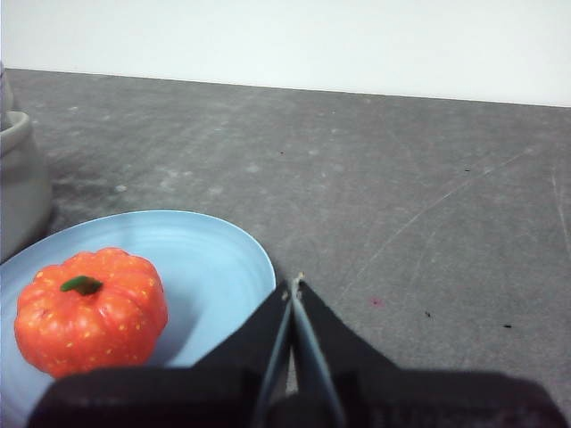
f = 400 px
**How far does the spot at pixel 200,269 lie from the point of view of this shot?
A. 0.605m B. 0.168m C. 0.319m**
C

**The spot at pixel 362,58: how much farther than the spot at pixel 378,136?
A. 0.149m B. 0.036m C. 0.093m D. 0.058m**
A

**What is the distance between the camera and the spot at pixel 391,116?
A. 0.626m B. 0.397m**
A

**Tell me the distance from the viewpoint to the spot at pixel 554,377.
A. 0.244m B. 0.124m C. 0.063m D. 0.032m**
A

**What depth would a depth sensor at the camera report for the spot at pixel 3,263?
A. 0.200m B. 0.288m**
B

**What distance separates the spot at pixel 205,235 from the camera?
A. 0.219m B. 0.338m**
B

